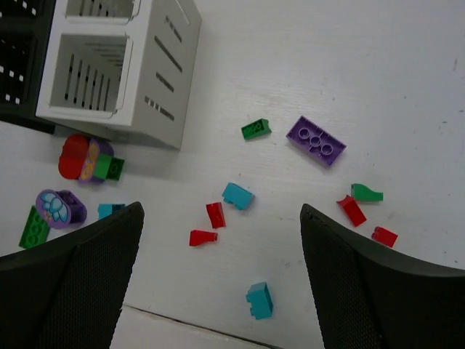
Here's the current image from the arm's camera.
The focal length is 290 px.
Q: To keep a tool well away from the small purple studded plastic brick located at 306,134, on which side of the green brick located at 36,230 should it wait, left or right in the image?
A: Left.
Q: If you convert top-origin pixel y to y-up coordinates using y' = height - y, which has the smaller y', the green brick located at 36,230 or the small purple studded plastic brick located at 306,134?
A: The green brick.
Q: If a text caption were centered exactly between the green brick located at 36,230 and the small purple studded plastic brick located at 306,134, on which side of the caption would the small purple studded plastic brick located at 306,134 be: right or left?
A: Right.
